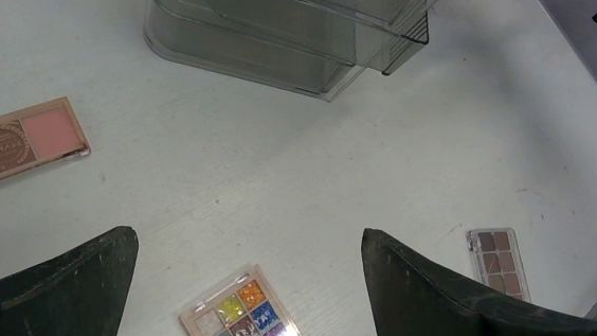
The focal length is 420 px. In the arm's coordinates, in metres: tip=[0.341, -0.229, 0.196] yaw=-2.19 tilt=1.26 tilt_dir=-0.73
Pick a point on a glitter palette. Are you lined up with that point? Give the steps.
Glitter palette: at (240, 331)
Where the gripper would land if lowered straight down: (176, 292)
Error right in the picture ~ 0.050 m
Error up in the picture ~ -0.027 m
Picture right, in the arm's axes = (cos(yaw), sin(yaw)) = (cos(-2.19), sin(-2.19)) = (-0.580, -0.814)
Picture up, in the arm's axes = (-sin(yaw), cos(yaw)) = (0.814, -0.580)
Move = error right * picture right + error up * picture up = 0.050 * (-0.580, -0.814) + (-0.027) * (0.814, -0.580) = (-0.051, -0.025) m
Goal = tip + move = (0.341, -0.229) + (-0.051, -0.025) = (0.290, -0.254) m
Length of the move = sqrt((-0.051)**2 + (-0.025)**2) = 0.057 m
Lined up (within 0.02 m)? 0.057 >= 0.02, so no
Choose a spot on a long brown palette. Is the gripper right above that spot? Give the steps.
Long brown palette: at (497, 263)
Where the gripper would land if lowered straight down: (176, 292)
Error right in the picture ~ 0.311 m
Error up in the picture ~ 0.040 m
Picture right, in the arm's axes = (cos(yaw), sin(yaw)) = (cos(-2.19), sin(-2.19)) = (-0.580, -0.814)
Picture up, in the arm's axes = (-sin(yaw), cos(yaw)) = (0.814, -0.580)
Move = error right * picture right + error up * picture up = 0.311 * (-0.580, -0.814) + 0.040 * (0.814, -0.580) = (-0.148, -0.276) m
Goal = tip + move = (0.341, -0.229) + (-0.148, -0.276) = (0.193, -0.505) m
Length of the move = sqrt((-0.148)**2 + (-0.276)**2) = 0.313 m
Lined up (within 0.02 m)? 0.313 >= 0.02, so no
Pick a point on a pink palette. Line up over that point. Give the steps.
Pink palette: at (5, 146)
Where the gripper would land if lowered straight down: (176, 292)
Error right in the picture ~ -0.129 m
Error up in the picture ~ 0.093 m
Picture right, in the arm's axes = (cos(yaw), sin(yaw)) = (cos(-2.19), sin(-2.19)) = (-0.580, -0.814)
Picture up, in the arm's axes = (-sin(yaw), cos(yaw)) = (0.814, -0.580)
Move = error right * picture right + error up * picture up = -0.129 * (-0.580, -0.814) + 0.093 * (0.814, -0.580) = (0.151, 0.051) m
Goal = tip + move = (0.341, -0.229) + (0.151, 0.051) = (0.492, -0.178) m
Length of the move = sqrt(0.151**2 + 0.051**2) = 0.159 m
Lined up before the move (within 0.02 m)? 0.159 >= 0.02, so no
